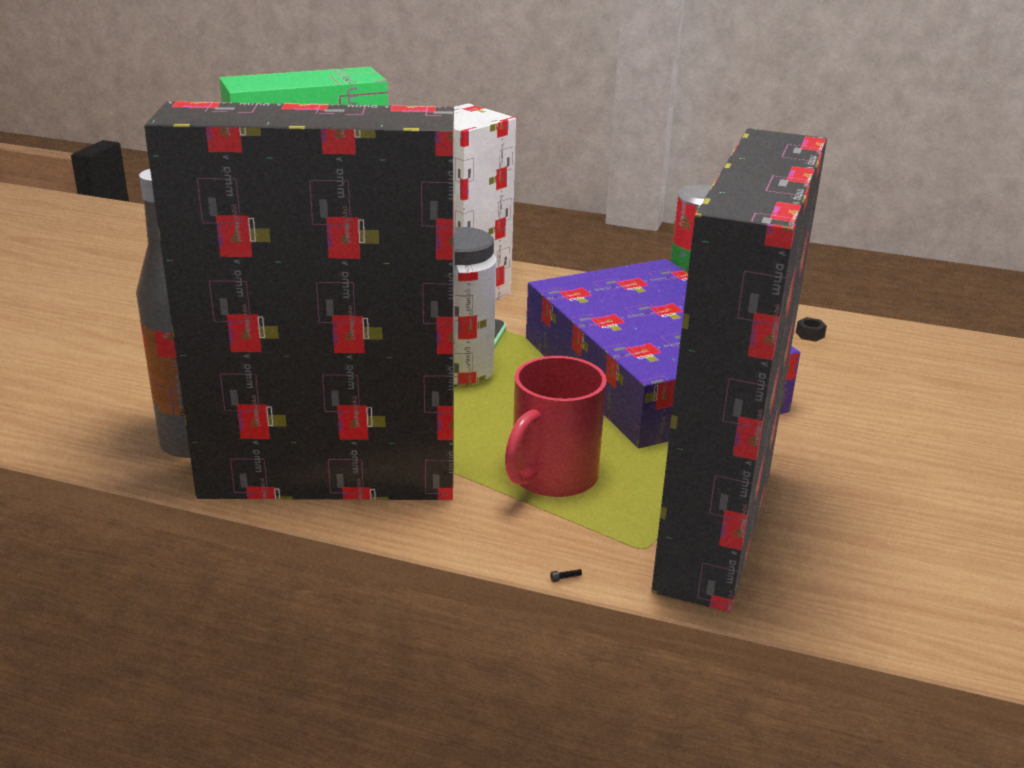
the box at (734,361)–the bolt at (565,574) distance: 21 cm
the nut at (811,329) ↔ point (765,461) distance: 34 cm
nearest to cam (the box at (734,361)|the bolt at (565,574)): the box
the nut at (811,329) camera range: 111 cm
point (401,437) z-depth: 83 cm
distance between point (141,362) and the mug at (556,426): 44 cm
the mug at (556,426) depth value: 83 cm
